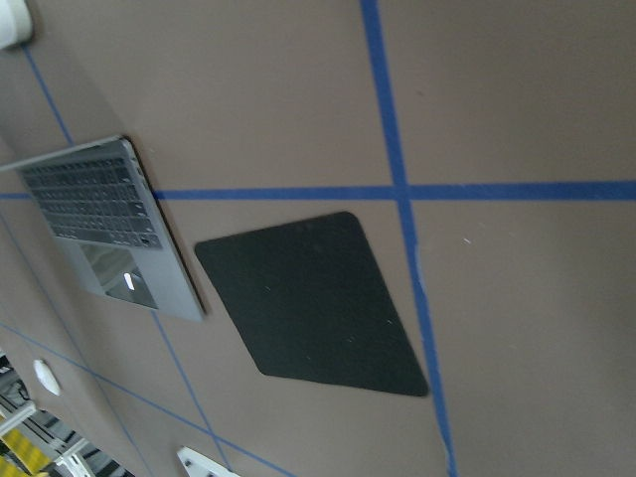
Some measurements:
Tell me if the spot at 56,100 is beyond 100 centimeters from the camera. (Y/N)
N.
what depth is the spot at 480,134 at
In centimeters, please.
I'd estimate 25.8 centimeters.
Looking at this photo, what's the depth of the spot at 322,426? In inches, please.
19.6 inches from the camera.
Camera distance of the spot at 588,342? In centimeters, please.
29.3 centimeters, roughly.
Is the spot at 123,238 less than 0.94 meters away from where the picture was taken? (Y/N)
Y.
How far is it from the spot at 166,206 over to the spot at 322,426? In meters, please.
Just about 0.286 meters.
